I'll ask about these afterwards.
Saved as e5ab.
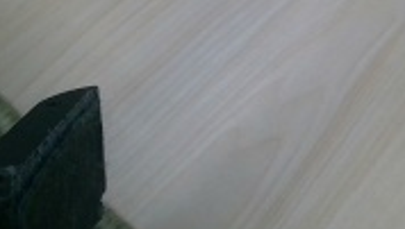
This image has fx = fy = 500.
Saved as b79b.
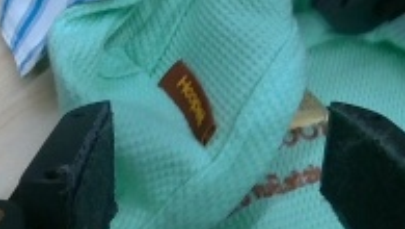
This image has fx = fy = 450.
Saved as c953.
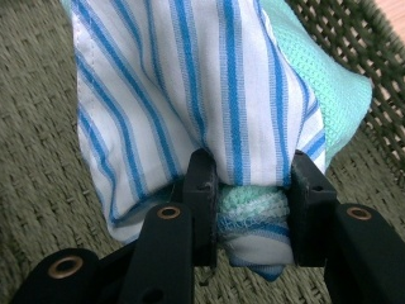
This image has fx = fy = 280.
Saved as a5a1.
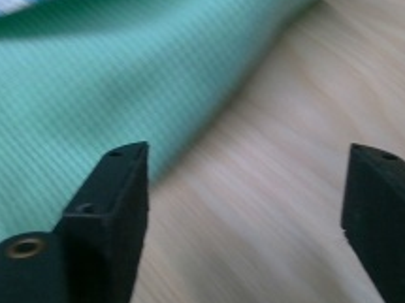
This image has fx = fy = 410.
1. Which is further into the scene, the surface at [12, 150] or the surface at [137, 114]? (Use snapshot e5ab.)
surface at [137, 114]
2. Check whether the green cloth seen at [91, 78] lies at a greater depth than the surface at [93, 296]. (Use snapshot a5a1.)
yep
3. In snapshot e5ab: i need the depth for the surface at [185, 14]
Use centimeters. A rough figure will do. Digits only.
31
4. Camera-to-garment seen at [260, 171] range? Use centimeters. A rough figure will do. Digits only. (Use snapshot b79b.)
13
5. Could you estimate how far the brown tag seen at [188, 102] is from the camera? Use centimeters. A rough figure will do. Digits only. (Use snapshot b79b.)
14
